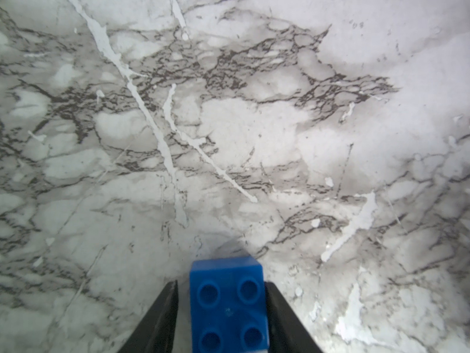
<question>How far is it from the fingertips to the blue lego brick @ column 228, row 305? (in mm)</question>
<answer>19 mm.</answer>
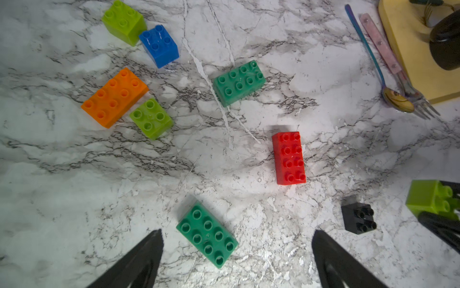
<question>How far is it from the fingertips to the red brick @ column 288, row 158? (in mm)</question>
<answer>131 mm.</answer>
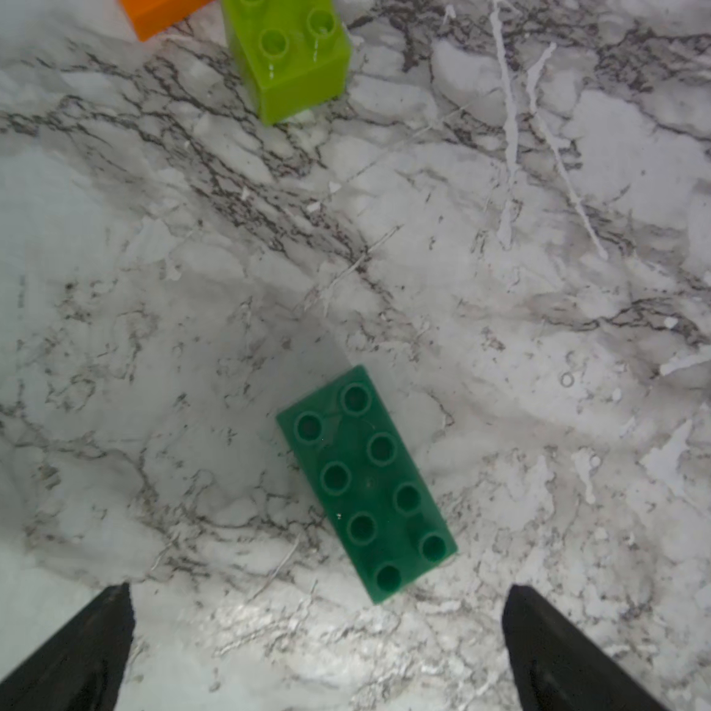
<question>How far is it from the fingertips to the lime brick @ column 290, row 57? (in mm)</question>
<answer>143 mm.</answer>
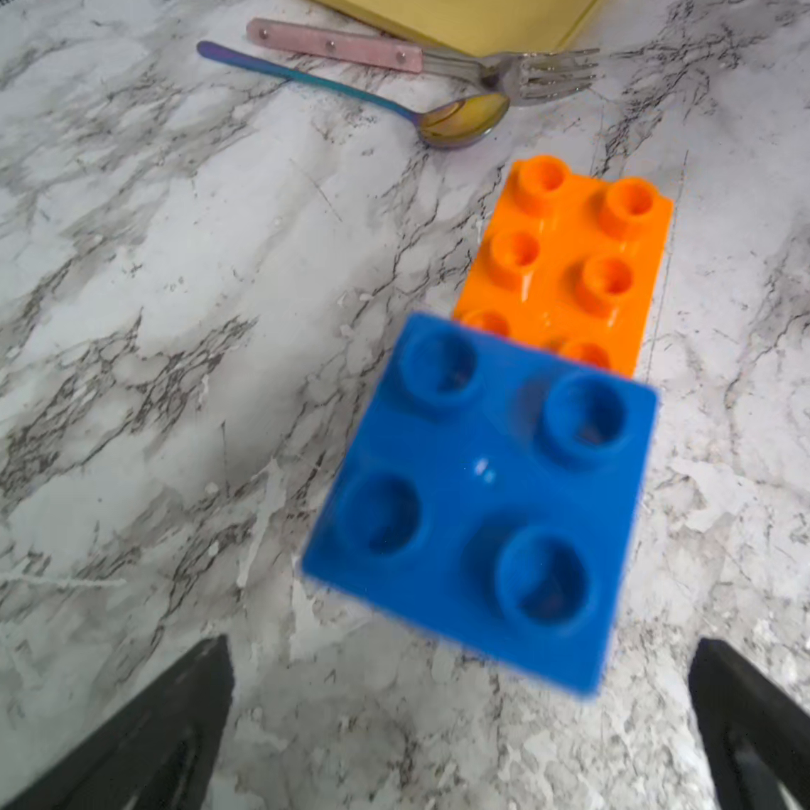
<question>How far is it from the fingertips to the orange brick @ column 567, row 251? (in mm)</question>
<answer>76 mm.</answer>
